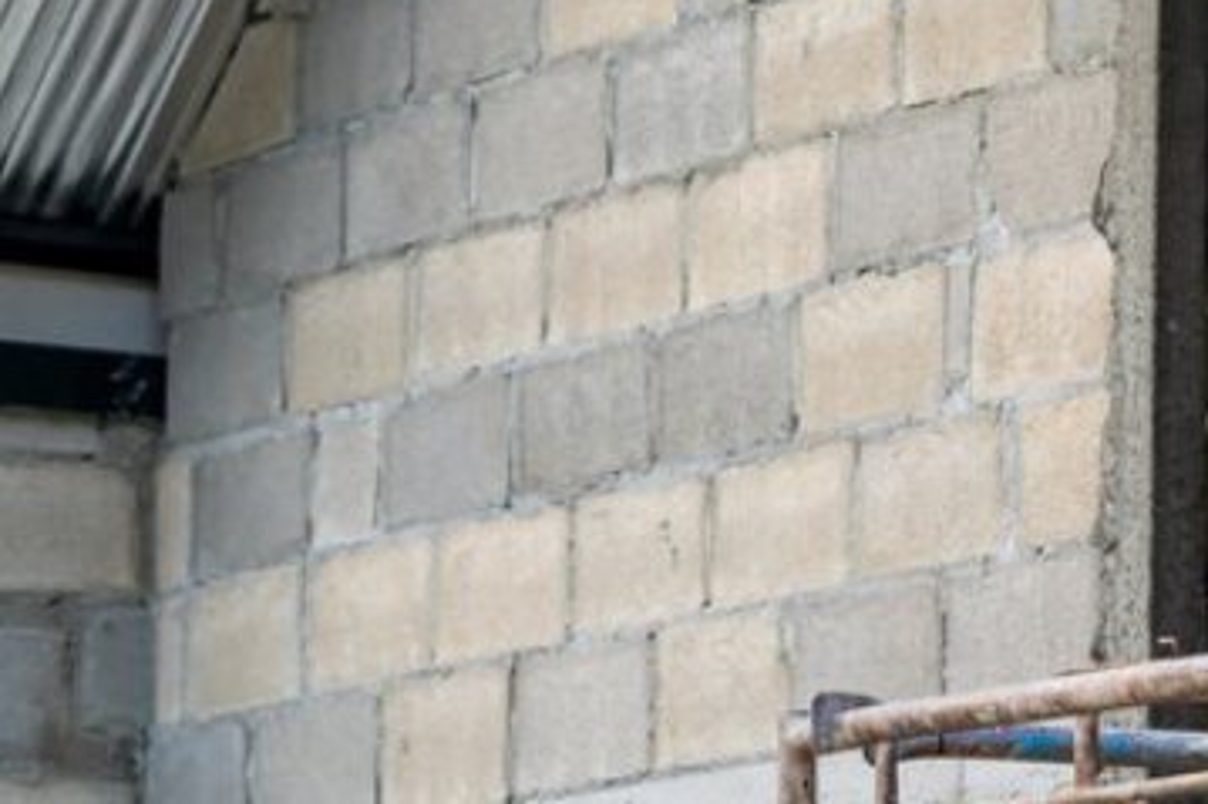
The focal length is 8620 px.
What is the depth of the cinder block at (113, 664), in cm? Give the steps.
Edges: (124, 600), (124, 742)
True span ≈ 29.2 cm
Span in pixels = 742 − 600 = 142 px
Distance = focal length × true span / span in pixels = 8620 × 29.2 / 142 = 1772.6 cm
